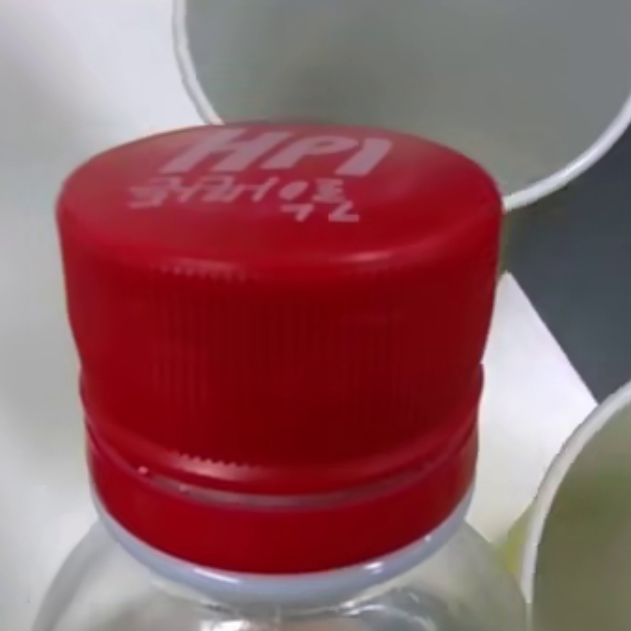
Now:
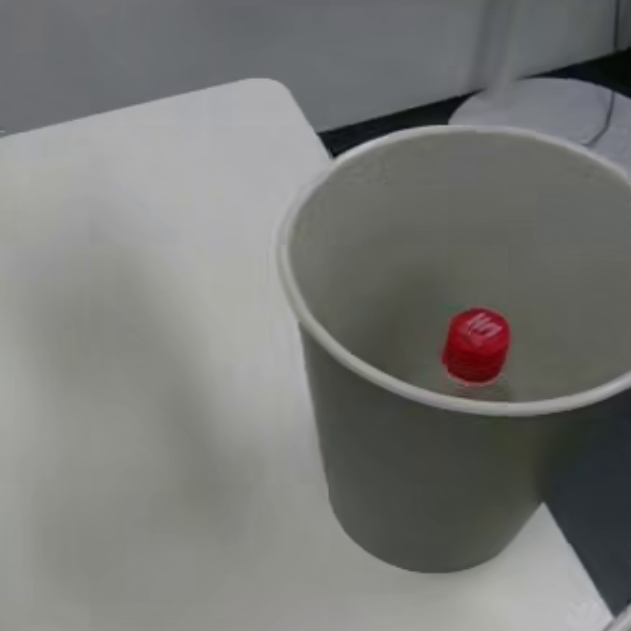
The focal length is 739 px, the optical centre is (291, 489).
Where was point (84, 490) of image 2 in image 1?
[25, 326]
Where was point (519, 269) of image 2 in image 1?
[461, 3]
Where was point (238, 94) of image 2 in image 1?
out of view
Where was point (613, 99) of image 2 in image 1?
out of view
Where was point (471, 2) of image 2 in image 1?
out of view
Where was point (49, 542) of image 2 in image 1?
[2, 388]
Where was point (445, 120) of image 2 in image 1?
out of view
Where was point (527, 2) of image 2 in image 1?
out of view
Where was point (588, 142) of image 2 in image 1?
out of view
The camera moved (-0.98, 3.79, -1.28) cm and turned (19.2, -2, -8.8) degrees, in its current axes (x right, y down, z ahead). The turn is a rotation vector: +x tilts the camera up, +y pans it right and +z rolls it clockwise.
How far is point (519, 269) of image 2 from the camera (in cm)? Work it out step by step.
Same point in image 1: (461, 3)
Lens distortion: too large to triangulate
Estimated depth ≈ 48.3 cm
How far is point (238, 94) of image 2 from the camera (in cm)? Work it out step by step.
Same point in image 1: out of view, so can't triangulate
Estimated depth ≈ 84.9 cm
